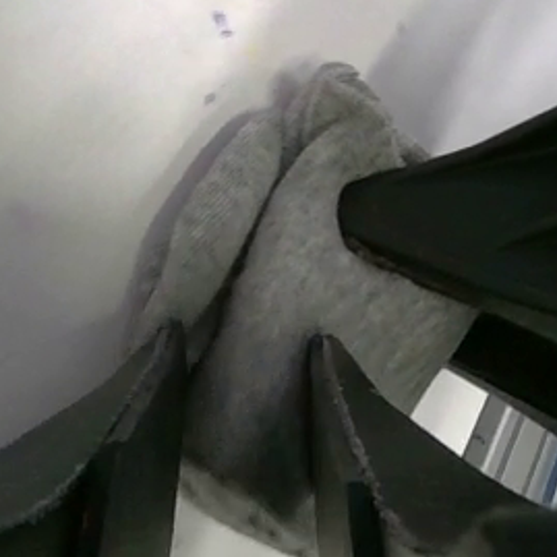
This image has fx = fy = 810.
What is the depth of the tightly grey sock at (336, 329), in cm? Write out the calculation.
True span ~ 5.9 cm
Edge pixels: (176, 219), (423, 389)
Span in pixels = sqrt((423 - 176)**2 + (389 - 219)**2) = 300 px
Depth = focal length * true span / span in pixels = 810 * 5.9 / 300 = 15.9 cm
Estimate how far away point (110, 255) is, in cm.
15.4
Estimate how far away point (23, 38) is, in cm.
13.5
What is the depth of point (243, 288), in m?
0.158
